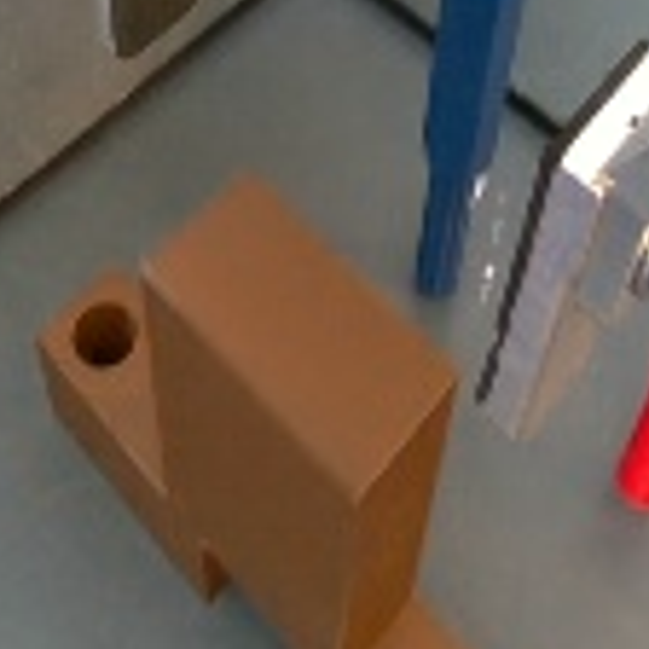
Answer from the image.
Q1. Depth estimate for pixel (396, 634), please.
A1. 22.5 centimeters

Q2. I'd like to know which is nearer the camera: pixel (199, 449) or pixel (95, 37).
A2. Pixel (199, 449)

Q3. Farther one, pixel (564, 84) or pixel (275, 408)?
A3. Pixel (564, 84)

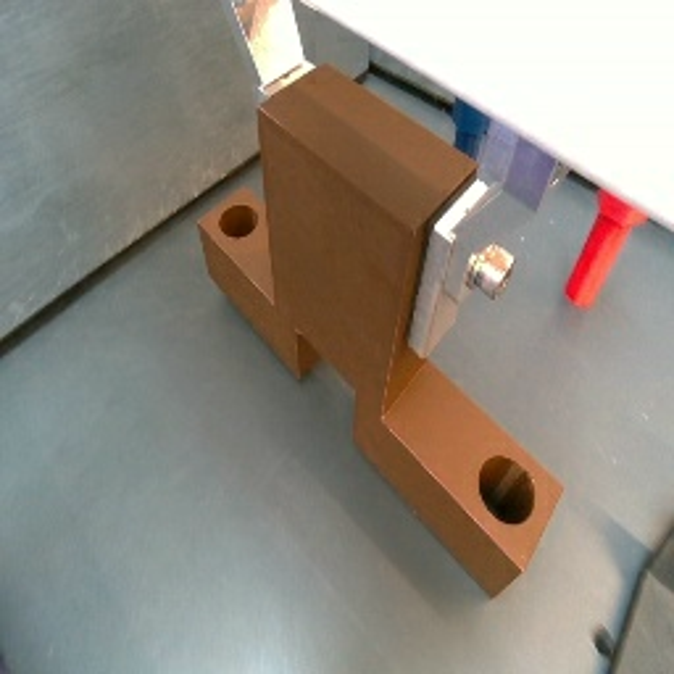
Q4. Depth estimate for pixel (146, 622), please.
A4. 15.4 centimeters

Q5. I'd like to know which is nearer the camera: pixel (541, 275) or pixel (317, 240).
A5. Pixel (317, 240)

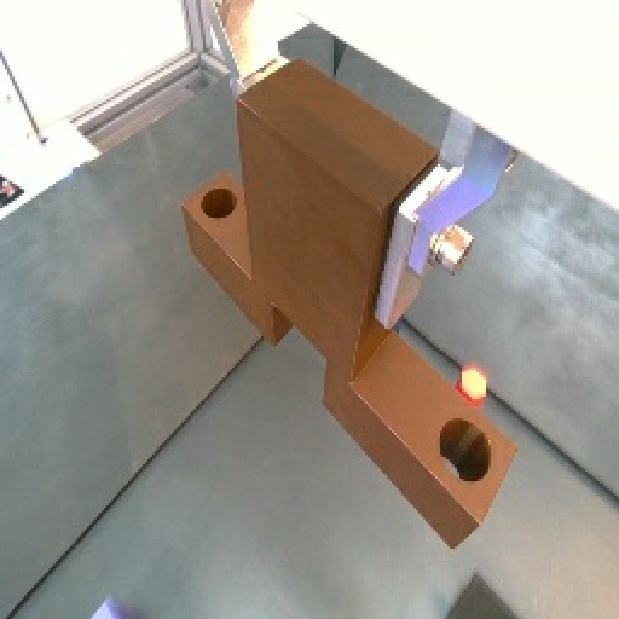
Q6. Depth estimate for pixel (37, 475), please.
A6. 32.6 centimeters

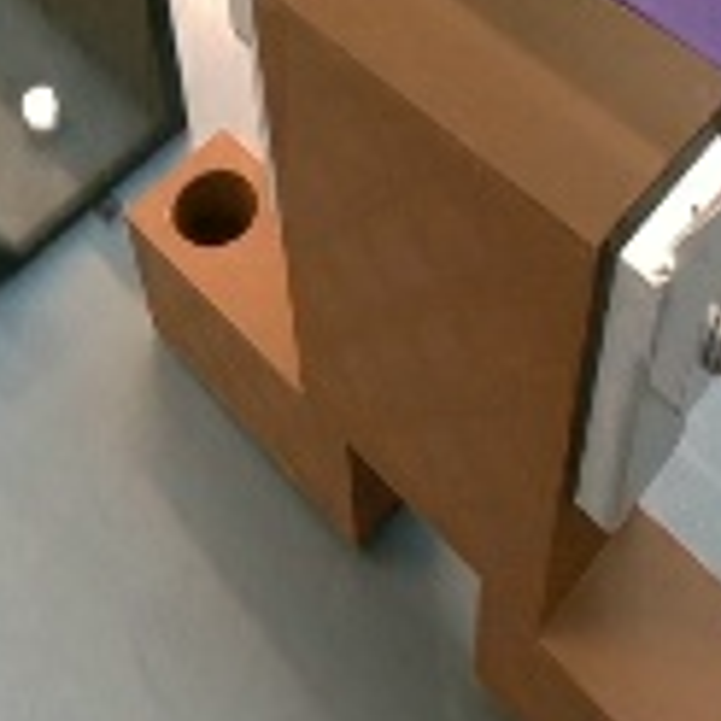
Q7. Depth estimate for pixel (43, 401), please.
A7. 22.8 centimeters

